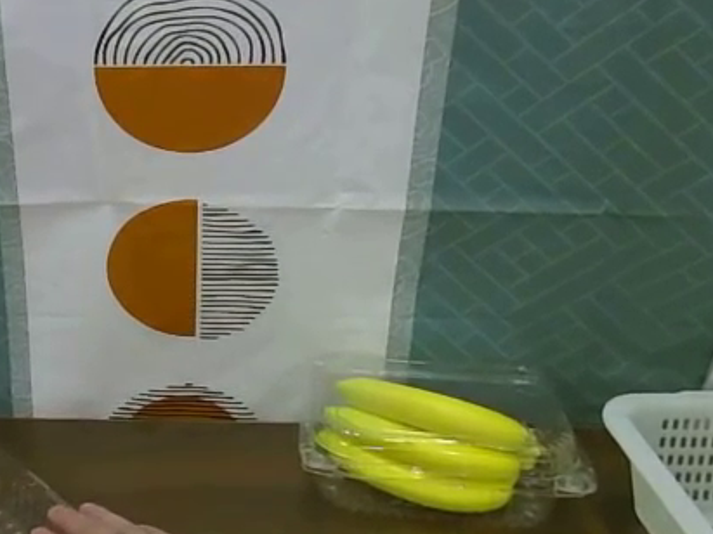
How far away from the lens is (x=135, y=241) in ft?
2.299

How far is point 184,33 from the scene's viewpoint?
63.2 centimetres

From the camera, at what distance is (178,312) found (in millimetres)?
730

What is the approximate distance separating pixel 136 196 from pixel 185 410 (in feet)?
0.795

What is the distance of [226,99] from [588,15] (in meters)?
0.270

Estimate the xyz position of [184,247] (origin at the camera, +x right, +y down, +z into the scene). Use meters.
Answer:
(-0.148, -0.019, 0.705)

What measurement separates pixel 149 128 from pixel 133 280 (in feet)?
0.503

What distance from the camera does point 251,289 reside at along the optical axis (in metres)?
0.732

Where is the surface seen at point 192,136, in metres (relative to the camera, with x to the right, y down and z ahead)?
(-0.132, -0.119, 0.665)

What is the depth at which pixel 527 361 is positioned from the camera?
2.608 ft

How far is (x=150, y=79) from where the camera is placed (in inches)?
25.23

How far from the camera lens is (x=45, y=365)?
2.407 ft

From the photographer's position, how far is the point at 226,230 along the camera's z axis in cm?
70.6

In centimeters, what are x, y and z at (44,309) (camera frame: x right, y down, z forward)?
(-28.1, 4.4, 70.9)

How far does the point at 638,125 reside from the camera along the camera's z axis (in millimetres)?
707
